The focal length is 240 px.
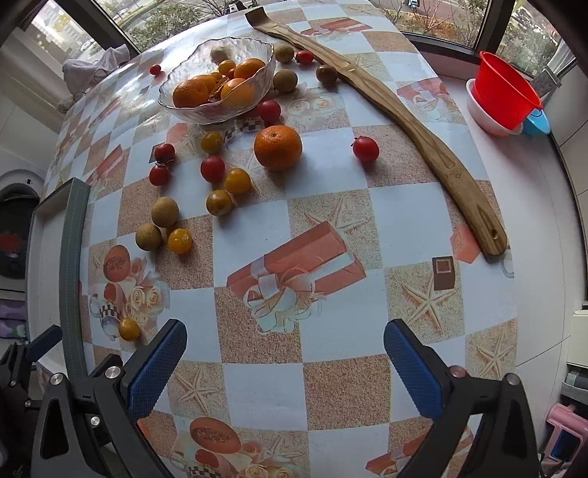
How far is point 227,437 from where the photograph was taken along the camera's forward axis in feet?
0.48

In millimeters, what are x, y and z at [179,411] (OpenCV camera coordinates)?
(-108, 163, 159)

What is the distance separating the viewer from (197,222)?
0.647ft

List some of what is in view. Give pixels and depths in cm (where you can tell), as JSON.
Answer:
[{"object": "white bowl", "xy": [486, 121]}, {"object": "long wooden stick", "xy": [404, 119], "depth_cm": 17.6}, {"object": "glass bowl", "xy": [217, 81]}]

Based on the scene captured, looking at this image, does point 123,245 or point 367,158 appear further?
point 123,245

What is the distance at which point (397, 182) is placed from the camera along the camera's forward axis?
177mm

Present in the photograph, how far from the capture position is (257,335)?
0.17 metres

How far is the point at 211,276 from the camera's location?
184 mm

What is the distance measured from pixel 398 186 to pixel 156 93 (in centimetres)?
35.2

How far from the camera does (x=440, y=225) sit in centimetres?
16.3

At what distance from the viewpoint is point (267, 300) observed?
6.77 inches

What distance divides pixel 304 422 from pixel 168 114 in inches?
14.37

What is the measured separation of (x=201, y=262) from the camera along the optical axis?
0.19m

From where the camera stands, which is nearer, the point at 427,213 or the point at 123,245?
the point at 427,213

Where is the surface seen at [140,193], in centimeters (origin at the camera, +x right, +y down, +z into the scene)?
(-17.1, -5.5, 22.0)

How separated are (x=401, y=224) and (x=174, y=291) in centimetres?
19.9

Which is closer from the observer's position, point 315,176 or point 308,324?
point 308,324

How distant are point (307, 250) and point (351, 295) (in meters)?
0.05
